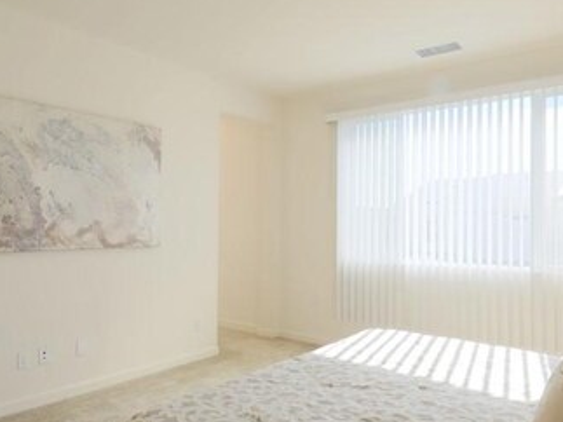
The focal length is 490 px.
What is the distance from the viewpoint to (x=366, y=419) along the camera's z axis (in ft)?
5.19

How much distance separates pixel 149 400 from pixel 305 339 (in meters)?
2.05

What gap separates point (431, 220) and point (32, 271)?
3070 mm

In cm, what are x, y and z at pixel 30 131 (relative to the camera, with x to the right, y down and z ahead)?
(-160, -50, 306)

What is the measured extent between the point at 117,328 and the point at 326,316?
81.1 inches

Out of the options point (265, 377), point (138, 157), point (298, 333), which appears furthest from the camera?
point (298, 333)

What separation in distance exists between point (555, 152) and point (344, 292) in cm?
212

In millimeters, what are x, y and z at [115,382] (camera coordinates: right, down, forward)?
(-1233, 1278, 3554)

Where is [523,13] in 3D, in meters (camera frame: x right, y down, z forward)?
(1.49, -1.22, 3.07)

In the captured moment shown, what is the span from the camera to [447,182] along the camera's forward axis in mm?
4052

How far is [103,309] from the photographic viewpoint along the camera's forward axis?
3515 mm

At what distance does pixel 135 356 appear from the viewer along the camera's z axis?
12.2 feet

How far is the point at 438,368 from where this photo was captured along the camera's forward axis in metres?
2.16

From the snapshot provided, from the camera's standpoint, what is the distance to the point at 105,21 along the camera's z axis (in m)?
3.20

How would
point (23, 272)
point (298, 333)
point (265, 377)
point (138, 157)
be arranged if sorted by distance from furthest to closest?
1. point (298, 333)
2. point (138, 157)
3. point (23, 272)
4. point (265, 377)

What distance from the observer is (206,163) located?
4.34 metres

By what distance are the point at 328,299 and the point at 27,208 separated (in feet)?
9.36

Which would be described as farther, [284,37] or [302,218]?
[302,218]

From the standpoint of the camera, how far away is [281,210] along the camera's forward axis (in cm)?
518

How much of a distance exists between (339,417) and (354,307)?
9.95ft

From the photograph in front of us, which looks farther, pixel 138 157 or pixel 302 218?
pixel 302 218

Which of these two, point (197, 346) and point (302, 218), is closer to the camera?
point (197, 346)

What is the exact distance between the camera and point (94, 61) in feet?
11.3
